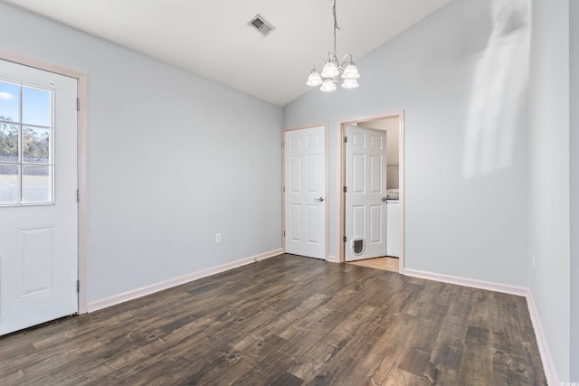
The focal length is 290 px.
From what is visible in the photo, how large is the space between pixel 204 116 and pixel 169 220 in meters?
1.35

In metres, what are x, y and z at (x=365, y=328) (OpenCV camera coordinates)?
(0.60, 1.07, 2.29)

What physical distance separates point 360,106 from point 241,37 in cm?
183

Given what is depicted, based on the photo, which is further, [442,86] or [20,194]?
[442,86]

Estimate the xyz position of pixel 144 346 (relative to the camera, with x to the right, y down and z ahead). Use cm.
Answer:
(-102, 108, 204)

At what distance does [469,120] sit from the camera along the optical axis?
323 centimetres

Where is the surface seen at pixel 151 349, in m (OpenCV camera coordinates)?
(-0.95, 1.08, 2.00)

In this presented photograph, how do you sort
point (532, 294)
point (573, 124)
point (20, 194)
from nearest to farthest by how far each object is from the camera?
1. point (573, 124)
2. point (20, 194)
3. point (532, 294)

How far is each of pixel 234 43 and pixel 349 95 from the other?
1.76 meters

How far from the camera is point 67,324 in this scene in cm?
236

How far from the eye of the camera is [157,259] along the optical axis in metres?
3.13

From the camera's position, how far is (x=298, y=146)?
468cm

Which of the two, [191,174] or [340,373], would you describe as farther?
[191,174]

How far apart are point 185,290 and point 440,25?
419 centimetres

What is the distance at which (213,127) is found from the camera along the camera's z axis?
373 centimetres

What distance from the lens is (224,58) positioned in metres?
3.34

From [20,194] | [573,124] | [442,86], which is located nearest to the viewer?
[573,124]

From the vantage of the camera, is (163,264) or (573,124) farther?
(163,264)

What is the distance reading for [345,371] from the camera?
1.77m

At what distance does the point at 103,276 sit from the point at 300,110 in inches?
135

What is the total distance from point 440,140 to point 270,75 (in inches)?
90.5

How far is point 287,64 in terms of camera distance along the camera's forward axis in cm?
373

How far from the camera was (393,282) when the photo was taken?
3377 mm
